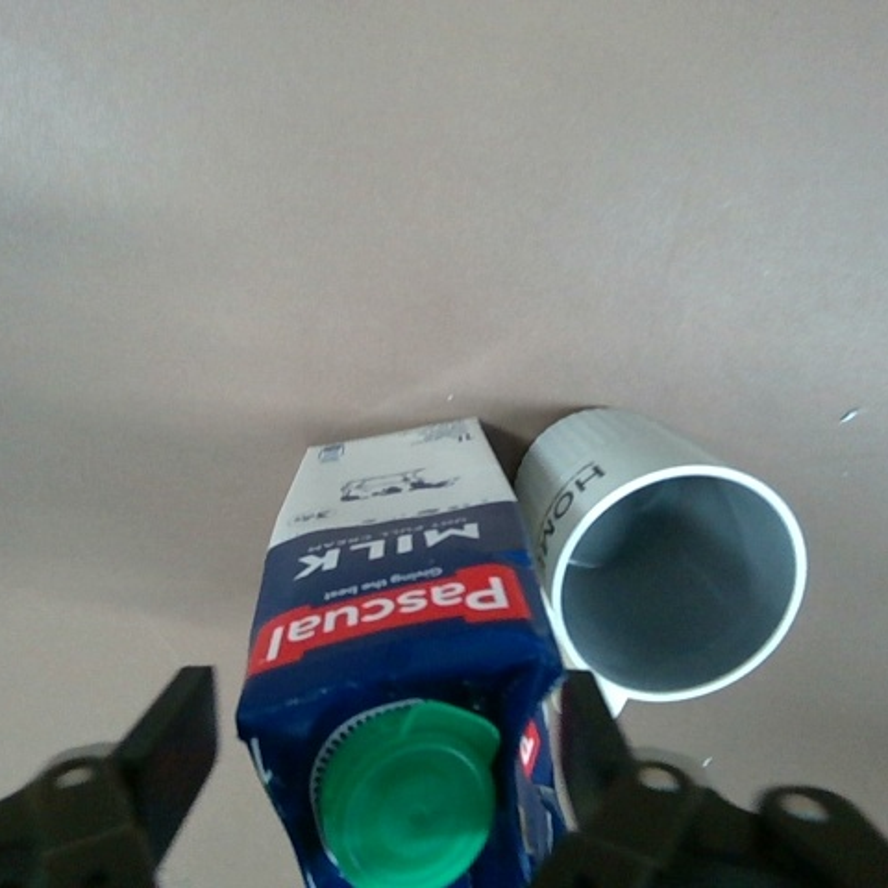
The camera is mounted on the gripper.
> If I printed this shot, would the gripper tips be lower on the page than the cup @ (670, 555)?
Yes.
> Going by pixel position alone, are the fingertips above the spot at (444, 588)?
No.
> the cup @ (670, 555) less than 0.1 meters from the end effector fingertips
No.
